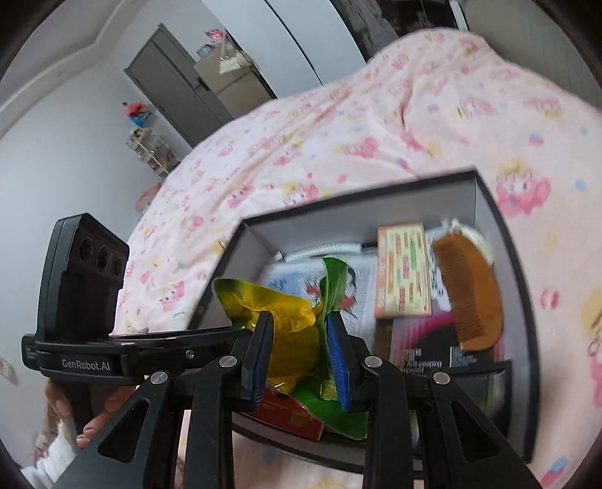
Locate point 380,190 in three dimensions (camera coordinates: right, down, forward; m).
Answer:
(0.084, -0.068, 0.219)

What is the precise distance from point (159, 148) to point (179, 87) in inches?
30.03

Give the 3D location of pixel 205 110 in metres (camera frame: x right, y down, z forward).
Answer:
(-1.054, -1.675, 2.119)

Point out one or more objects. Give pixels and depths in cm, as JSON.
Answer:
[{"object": "patterned card", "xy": [404, 271], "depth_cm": 21.3}, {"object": "brown comb", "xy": [470, 293], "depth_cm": 15.9}, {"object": "pink cartoon-print blanket", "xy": [376, 124], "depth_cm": 44.7}, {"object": "open black box", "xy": [338, 225], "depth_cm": 27.1}, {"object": "grey cabinet", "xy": [180, 82], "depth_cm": 178.6}]

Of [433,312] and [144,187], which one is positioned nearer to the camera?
[433,312]

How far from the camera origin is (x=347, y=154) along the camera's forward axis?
436 millimetres

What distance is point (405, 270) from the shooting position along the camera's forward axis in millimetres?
212

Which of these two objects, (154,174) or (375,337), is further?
(154,174)

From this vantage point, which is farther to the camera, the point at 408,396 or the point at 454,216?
the point at 454,216

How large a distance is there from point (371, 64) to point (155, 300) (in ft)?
3.716

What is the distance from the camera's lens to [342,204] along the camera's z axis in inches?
9.69

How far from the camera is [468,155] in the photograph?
254 mm

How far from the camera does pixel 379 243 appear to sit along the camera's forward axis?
9.73 inches

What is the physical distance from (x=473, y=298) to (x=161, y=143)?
289.0cm

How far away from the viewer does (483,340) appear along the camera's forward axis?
0.131m

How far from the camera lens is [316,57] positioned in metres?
1.223

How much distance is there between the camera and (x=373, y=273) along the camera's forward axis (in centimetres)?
23.5

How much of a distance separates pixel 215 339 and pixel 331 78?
188.3cm
